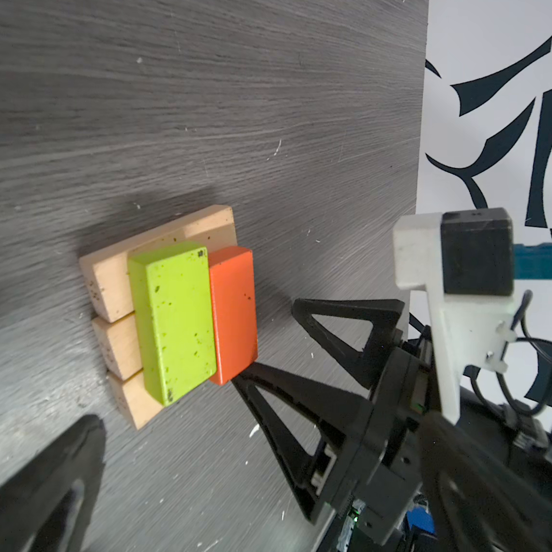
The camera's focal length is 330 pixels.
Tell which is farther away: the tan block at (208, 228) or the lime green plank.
the tan block
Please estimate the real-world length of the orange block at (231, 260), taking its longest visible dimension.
roughly 62 mm
